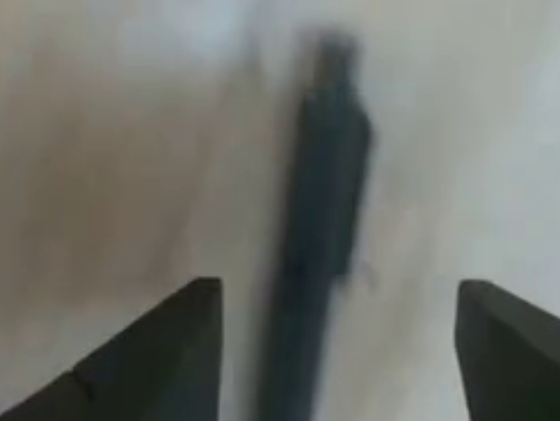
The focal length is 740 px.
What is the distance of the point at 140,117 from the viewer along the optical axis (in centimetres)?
11.0

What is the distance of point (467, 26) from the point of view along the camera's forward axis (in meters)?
0.126

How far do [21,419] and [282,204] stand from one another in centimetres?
6.5

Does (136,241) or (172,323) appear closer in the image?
(172,323)

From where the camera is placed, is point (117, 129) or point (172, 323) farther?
point (117, 129)

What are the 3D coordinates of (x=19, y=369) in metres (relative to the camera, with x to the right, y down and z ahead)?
(-0.040, 0.024, 0.114)

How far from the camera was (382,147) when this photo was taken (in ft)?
0.415

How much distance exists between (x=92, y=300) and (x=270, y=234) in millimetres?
30

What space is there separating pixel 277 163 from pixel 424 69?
1.18 inches

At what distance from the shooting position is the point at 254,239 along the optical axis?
0.401ft

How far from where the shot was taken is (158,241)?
0.116 meters

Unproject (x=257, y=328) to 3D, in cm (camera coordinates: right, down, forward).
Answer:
(-0.4, 2.0, 12.7)

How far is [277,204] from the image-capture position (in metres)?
0.122

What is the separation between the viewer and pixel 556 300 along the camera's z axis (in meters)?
0.151

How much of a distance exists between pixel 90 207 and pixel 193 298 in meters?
0.025

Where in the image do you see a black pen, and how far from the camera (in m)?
[312,241], 0.126 m

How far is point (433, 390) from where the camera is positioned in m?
0.145

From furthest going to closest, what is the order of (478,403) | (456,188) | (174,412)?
1. (456,188)
2. (478,403)
3. (174,412)
